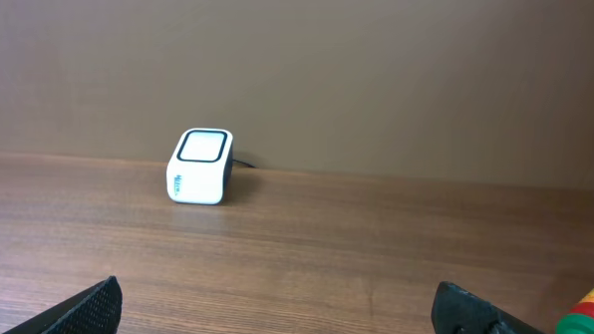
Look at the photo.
> What is the fingertip distance to the labelled bottle seen at [577, 327]? Reply in plain English.
Looks like 32.0 cm.
